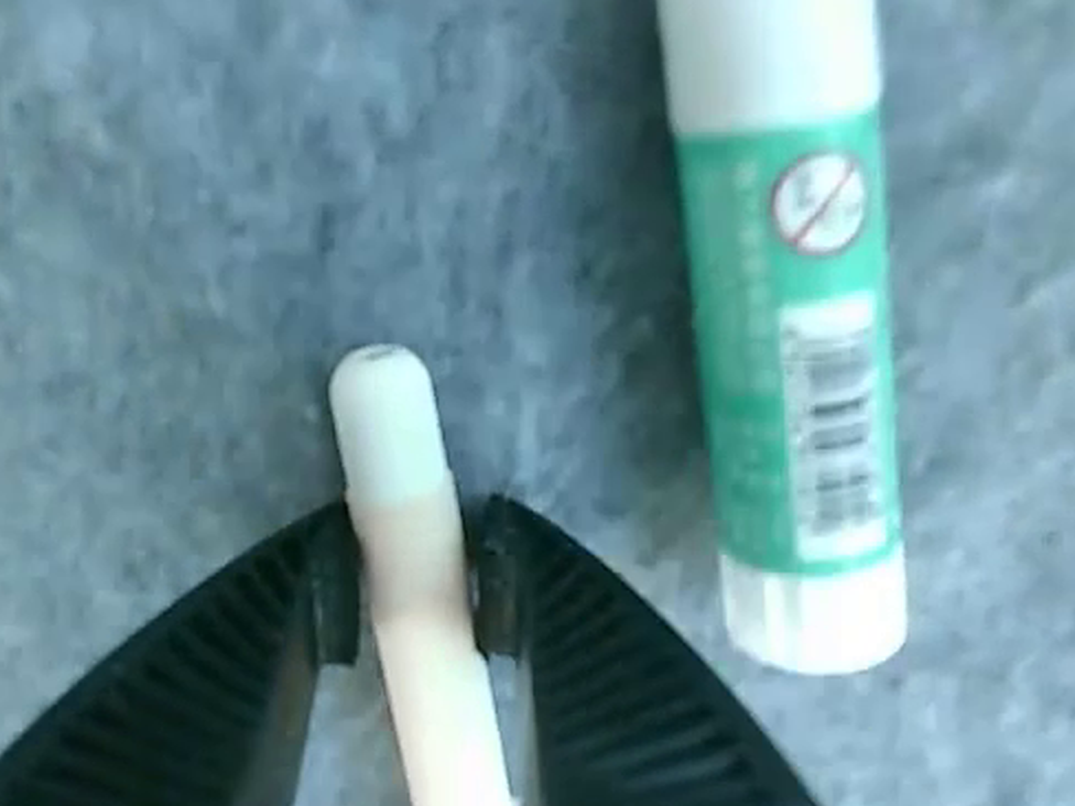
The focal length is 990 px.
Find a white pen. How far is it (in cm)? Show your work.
Position in the image: (393, 456)
Edges: (373, 622), (468, 602)
Apparent span = √((468 − 373)² + (622 − 602)²) = 97 px
Physical span ≈ 1.1 cm
Depth = focal length × physical span / apparent span = 990 × 1.1 / 97 = 11.2 cm
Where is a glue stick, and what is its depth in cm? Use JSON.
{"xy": [787, 254], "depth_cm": 9.5}
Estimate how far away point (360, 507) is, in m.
0.110
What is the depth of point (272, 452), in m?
0.115
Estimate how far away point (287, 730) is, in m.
0.096
